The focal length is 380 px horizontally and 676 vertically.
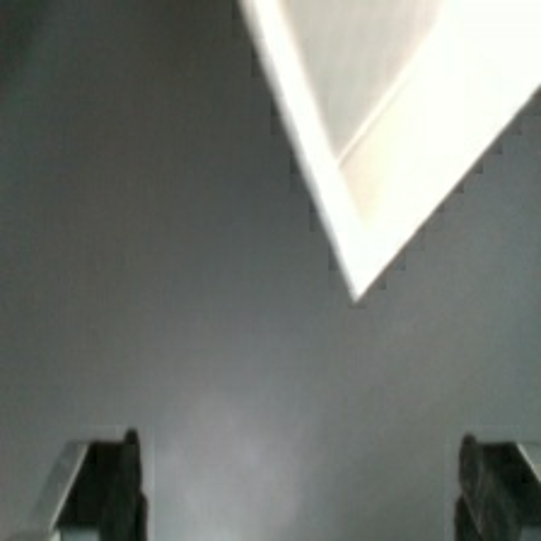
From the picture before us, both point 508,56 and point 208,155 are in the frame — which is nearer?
point 508,56

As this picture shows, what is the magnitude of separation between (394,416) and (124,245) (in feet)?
0.34

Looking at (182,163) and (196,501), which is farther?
(196,501)

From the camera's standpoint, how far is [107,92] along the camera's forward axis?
4.52 inches

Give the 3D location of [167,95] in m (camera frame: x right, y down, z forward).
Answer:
(-0.032, -0.029, 0.116)

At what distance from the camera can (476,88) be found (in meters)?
0.08

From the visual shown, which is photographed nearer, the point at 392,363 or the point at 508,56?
the point at 508,56

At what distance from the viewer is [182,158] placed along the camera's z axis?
0.394 feet

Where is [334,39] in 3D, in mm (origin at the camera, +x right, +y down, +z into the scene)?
(18, -37, 112)

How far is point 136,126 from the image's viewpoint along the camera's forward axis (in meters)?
0.12

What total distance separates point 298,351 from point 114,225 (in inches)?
2.62

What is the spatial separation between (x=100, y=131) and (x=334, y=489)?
112 mm

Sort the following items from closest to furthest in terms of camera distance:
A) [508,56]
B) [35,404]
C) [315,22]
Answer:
[508,56], [315,22], [35,404]

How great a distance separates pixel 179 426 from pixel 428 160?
0.10 metres

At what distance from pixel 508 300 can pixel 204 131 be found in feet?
0.36

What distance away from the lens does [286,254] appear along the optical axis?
0.13 metres

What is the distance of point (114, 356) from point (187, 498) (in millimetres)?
43

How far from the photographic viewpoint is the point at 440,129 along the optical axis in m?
0.09

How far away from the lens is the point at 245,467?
5.82 inches

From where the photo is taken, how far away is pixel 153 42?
112mm

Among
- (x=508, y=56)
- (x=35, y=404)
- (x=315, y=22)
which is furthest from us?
(x=35, y=404)

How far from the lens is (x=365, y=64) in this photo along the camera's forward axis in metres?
0.11

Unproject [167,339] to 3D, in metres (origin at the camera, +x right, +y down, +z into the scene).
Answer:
(-0.037, 0.014, 0.134)
